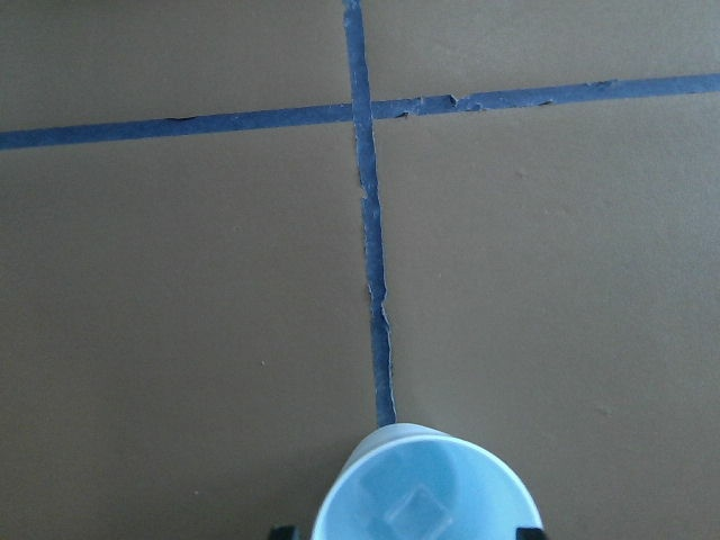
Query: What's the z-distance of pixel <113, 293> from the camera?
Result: Approximately 265 mm
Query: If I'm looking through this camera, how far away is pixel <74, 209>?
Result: Approximately 270 mm
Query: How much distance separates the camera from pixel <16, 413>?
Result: Approximately 258 mm
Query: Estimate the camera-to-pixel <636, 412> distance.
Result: Approximately 257 mm
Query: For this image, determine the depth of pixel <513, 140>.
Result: Approximately 273 mm
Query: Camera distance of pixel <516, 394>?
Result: Approximately 258 mm
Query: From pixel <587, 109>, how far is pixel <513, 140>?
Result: Approximately 43 mm
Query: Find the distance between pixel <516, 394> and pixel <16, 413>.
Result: Approximately 249 mm
